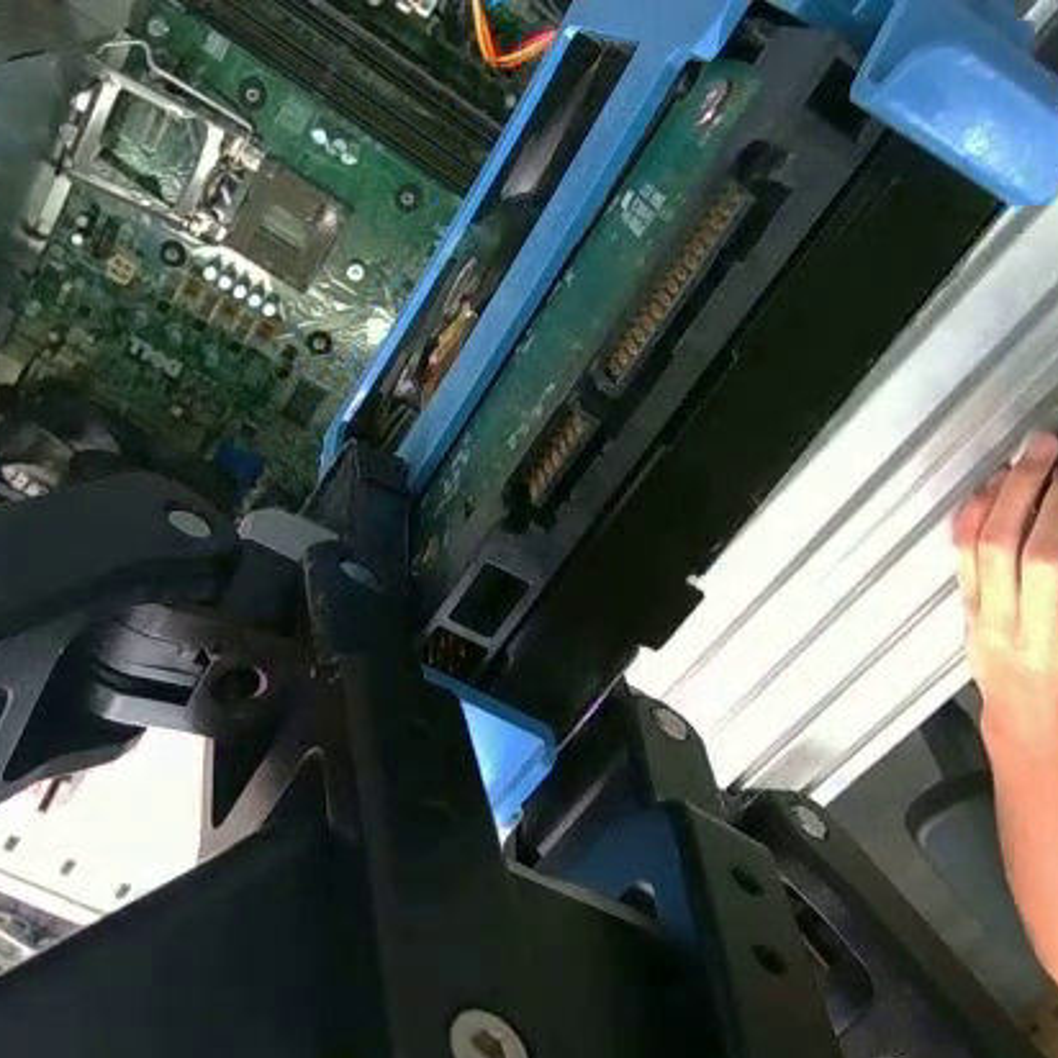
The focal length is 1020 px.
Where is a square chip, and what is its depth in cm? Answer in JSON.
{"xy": [286, 229], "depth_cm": 43.7}
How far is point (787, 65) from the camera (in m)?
0.098
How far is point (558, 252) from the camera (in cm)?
12.9
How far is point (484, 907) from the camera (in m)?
0.075
